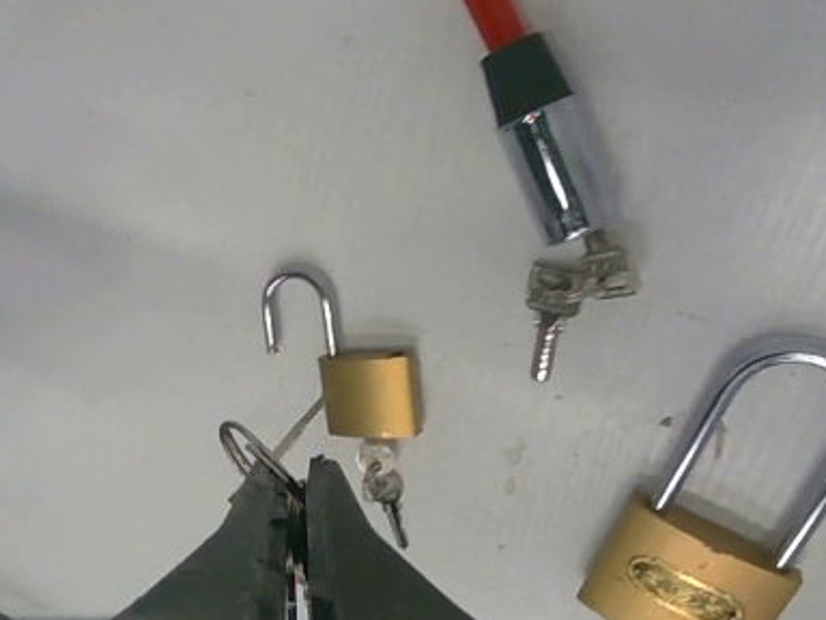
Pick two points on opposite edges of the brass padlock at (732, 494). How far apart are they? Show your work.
True size ≈ 4.6 cm
Edges: (676, 460), (804, 539)
Size in pixels = √((804 - 676)² + (539 - 460)²) = 150 px
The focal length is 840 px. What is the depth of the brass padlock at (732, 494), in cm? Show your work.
Distance = focal length × true size / size in pixels = 840 × 4.6 / 150 = 25.8 cm
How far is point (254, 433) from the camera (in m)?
0.35
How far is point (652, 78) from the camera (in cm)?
24.7
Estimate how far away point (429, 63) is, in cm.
27.4
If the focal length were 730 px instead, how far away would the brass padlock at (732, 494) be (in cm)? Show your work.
Distance = focal length × true size / size in pixels = 730 × 4.6 / 150 = 22.4 cm
